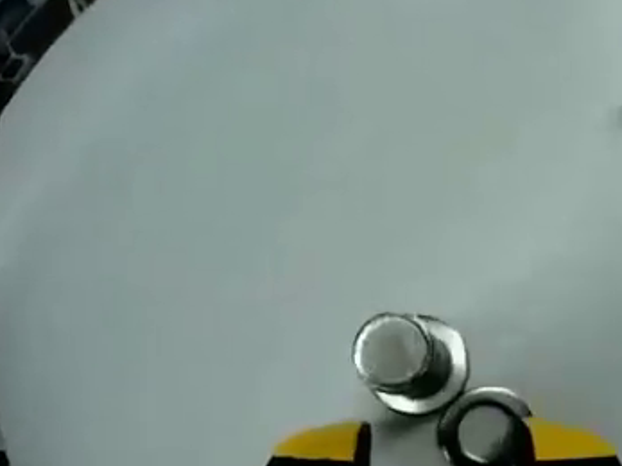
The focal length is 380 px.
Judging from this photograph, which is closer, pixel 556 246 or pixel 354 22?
pixel 556 246

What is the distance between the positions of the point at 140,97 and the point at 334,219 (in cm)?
23.7

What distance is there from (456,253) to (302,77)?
0.147 m

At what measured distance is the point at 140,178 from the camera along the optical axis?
24.7 centimetres

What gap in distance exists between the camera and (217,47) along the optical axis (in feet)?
0.928

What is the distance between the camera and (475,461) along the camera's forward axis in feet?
0.371

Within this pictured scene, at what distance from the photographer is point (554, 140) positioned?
150 mm

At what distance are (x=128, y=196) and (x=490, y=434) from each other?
0.255 m

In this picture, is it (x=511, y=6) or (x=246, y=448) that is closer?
(x=246, y=448)

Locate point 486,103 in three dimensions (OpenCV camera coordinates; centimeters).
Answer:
(8.5, -6.9, 17.1)

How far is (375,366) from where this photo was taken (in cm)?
7.9

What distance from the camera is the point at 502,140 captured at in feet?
0.524

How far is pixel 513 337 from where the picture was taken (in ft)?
0.412

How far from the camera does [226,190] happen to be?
208mm

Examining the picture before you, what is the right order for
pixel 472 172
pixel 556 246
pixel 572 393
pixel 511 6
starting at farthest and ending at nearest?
pixel 511 6, pixel 472 172, pixel 556 246, pixel 572 393

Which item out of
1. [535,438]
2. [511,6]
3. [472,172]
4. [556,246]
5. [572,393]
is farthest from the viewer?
[511,6]

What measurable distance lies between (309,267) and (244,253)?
3.7cm

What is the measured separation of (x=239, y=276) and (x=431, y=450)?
116 millimetres

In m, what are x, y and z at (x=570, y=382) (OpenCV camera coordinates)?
(0.094, 0.057, 0.110)

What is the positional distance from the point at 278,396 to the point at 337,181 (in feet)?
0.335

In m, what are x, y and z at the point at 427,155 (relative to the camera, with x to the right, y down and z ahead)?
(0.054, -0.037, 0.171)

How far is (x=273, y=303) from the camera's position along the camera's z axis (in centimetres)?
17.0
